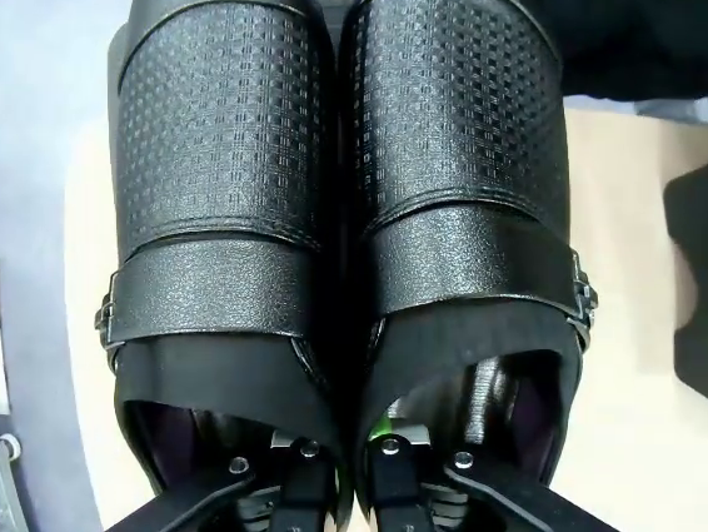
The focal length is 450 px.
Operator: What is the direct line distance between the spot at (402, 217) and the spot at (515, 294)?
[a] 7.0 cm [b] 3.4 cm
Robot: b
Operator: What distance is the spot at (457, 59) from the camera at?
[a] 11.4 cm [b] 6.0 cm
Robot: a
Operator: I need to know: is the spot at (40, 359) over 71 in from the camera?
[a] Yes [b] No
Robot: b
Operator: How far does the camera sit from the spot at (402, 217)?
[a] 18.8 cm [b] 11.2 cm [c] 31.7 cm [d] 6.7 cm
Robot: b
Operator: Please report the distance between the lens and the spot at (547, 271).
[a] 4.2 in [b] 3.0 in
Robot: a
